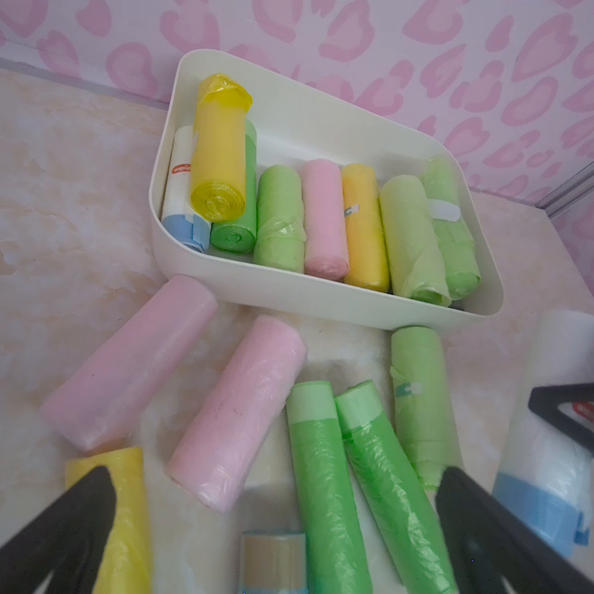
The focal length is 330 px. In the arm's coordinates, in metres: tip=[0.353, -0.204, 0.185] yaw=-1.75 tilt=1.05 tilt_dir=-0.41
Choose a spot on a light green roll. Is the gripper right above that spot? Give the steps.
Light green roll: at (420, 391)
Where the gripper would land: (195, 497)
Error right in the picture ≈ 0.192 m
Error up in the picture ≈ 0.078 m
Picture right, in the arm's axes = (cos(yaw), sin(yaw)) = (cos(-1.75), sin(-1.75)) = (-0.178, -0.984)
Picture up, in the arm's axes = (-sin(yaw), cos(yaw)) = (0.984, -0.178)
Move = error right * picture right + error up * picture up = 0.192 * (-0.178, -0.984) + 0.078 * (0.984, -0.178) = (0.043, -0.203) m
Target = tip + move = (0.353, -0.204) + (0.043, -0.203) = (0.396, -0.407) m
Length of the move = sqrt(0.043^2 + (-0.203)^2) = 0.208 m
Lined up (within 0.02 m)? 0.208 >= 0.02, so no
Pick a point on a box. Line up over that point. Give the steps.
Box: at (299, 303)
Where the gripper would land: (195, 497)
Error right in the picture ≈ 0.077 m
Error up in the picture ≈ 0.142 m
Picture right, in the arm's axes = (cos(yaw), sin(yaw)) = (cos(-1.75), sin(-1.75)) = (-0.178, -0.984)
Picture up, in the arm's axes = (-sin(yaw), cos(yaw)) = (0.984, -0.178)
Move = error right * picture right + error up * picture up = 0.077 * (-0.178, -0.984) + 0.142 * (0.984, -0.178) = (0.126, -0.101) m
Target = tip + move = (0.353, -0.204) + (0.126, -0.101) = (0.479, -0.305) m
Length of the move = sqrt(0.126^2 + (-0.101)^2) = 0.161 m
Lined up before moving (within 0.02 m)? 0.161 >= 0.02, so no
